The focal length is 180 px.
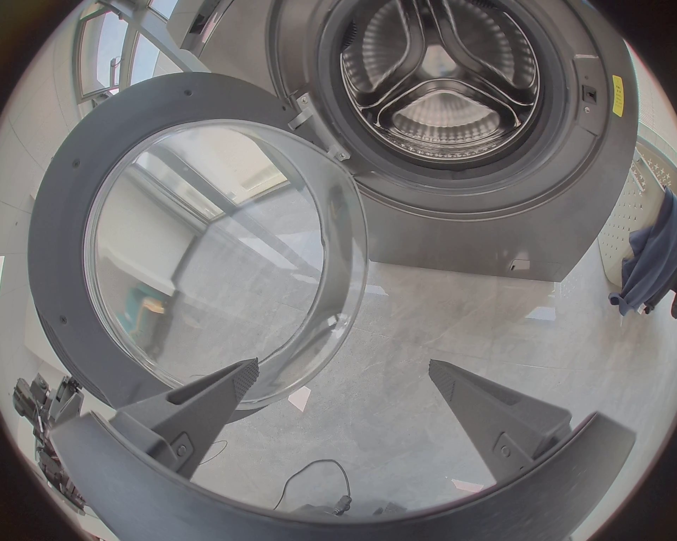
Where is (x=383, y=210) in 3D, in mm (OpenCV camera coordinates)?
(96, -129, 378)

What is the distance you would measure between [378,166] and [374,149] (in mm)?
33

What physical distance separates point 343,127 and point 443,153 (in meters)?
0.196

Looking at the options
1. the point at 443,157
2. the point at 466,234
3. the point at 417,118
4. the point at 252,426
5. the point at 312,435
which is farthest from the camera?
the point at 252,426

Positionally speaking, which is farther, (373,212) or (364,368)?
(364,368)

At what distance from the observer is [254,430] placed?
548 mm

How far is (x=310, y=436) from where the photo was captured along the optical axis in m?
0.449

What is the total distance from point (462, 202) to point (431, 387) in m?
0.421

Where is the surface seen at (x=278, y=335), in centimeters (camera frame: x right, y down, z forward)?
(-25.9, 27.8, 74.1)

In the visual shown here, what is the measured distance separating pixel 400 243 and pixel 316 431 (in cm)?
61.3

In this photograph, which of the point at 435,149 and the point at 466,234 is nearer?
the point at 435,149

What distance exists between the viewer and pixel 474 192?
0.240 m

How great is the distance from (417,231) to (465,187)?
0.521 ft

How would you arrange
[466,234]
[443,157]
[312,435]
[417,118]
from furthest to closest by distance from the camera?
[312,435] > [417,118] > [466,234] > [443,157]

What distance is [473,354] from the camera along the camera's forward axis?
1.183 ft

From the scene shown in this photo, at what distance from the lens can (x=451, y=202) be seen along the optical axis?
0.281 metres

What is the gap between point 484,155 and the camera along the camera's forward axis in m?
0.227

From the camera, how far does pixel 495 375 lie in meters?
0.309

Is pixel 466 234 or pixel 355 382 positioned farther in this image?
pixel 355 382

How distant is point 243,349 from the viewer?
814 mm

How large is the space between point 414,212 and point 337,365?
479mm

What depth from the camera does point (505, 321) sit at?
35.1cm

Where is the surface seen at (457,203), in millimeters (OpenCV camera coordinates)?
(208, -118, 278)
